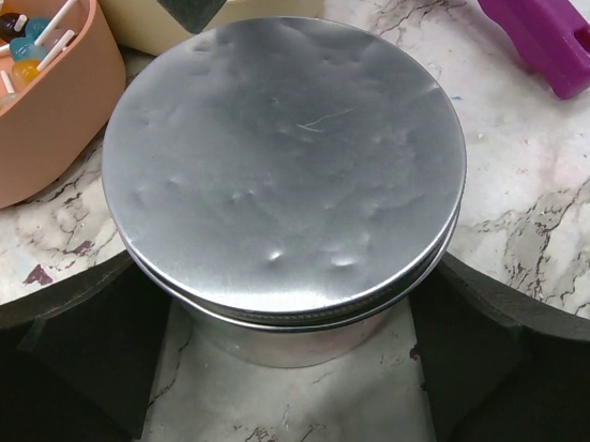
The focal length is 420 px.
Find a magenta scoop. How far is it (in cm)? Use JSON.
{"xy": [555, 40], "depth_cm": 18.8}
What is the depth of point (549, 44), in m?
0.19
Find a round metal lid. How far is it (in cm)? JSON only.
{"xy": [283, 168], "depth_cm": 8.9}
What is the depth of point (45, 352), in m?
0.07
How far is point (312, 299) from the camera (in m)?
0.07
